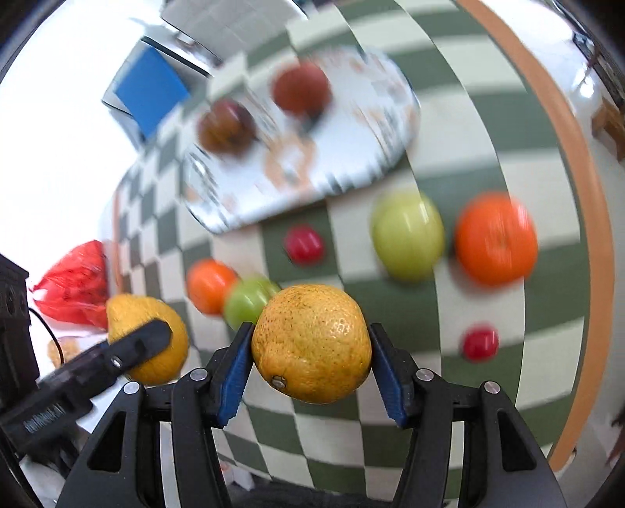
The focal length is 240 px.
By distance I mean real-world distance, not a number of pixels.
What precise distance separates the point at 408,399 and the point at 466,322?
0.446 feet

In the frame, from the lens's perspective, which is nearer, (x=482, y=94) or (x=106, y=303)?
(x=482, y=94)

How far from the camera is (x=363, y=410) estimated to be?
201 millimetres

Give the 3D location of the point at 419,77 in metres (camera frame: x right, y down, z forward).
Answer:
(0.104, -0.179, 0.159)

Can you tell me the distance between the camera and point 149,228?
37.5cm

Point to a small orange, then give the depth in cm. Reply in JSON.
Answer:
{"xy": [209, 287], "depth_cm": 22.5}

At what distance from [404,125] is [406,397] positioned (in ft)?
0.579

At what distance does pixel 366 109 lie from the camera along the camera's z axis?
18.0cm

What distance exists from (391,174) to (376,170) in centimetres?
2.8

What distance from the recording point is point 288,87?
0.542 feet

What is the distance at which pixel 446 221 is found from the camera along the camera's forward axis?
165 mm

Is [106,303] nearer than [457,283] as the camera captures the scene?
No

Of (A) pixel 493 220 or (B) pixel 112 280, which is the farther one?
(B) pixel 112 280

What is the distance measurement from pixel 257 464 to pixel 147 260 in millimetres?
409

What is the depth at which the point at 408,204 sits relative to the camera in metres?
0.140

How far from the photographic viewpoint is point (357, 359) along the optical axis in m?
0.087

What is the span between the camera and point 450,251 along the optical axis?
0.165 m

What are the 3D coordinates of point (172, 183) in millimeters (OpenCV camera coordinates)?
(-228, -135, 334)

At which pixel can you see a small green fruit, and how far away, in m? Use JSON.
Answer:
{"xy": [247, 298], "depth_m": 0.201}
